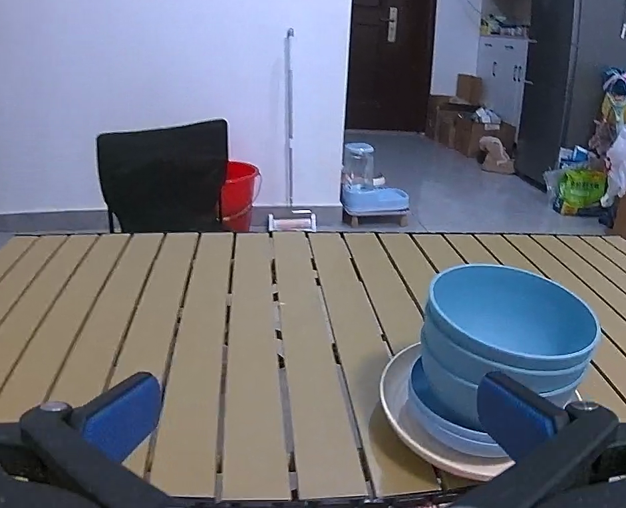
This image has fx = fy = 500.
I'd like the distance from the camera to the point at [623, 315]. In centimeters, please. Its depth is about 58.7 cm.
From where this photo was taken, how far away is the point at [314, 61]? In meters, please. Roughly 1.899 m.
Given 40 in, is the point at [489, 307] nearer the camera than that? yes
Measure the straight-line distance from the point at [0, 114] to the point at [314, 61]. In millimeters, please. ~1385 mm
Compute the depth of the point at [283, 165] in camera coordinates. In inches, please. Somewhere near 81.3 in.
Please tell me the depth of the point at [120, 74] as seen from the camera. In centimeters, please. 182.4 cm, roughly.
